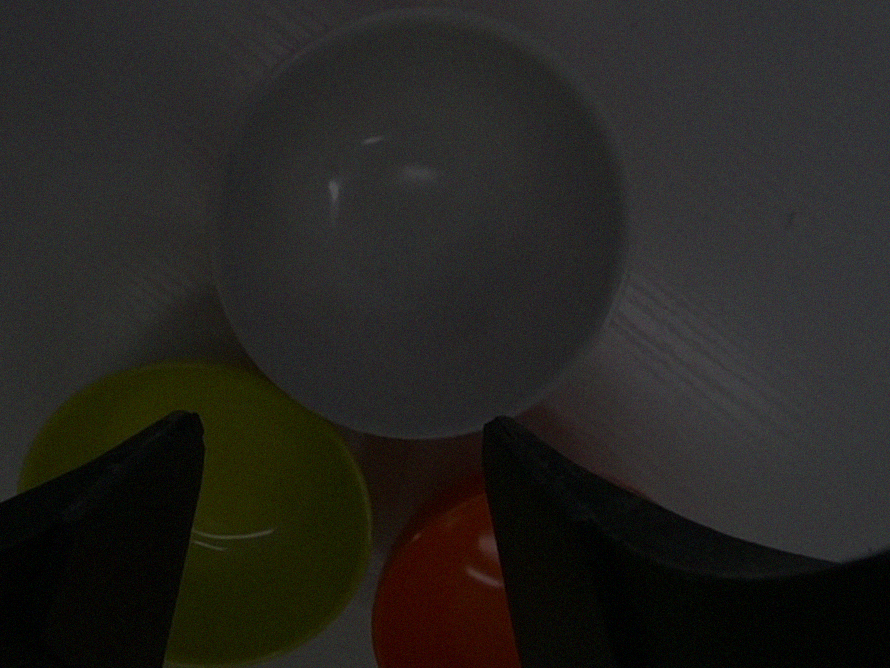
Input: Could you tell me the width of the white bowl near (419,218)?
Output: 11.3 centimetres or so.
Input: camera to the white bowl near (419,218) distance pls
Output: 22.2 centimetres, roughly.
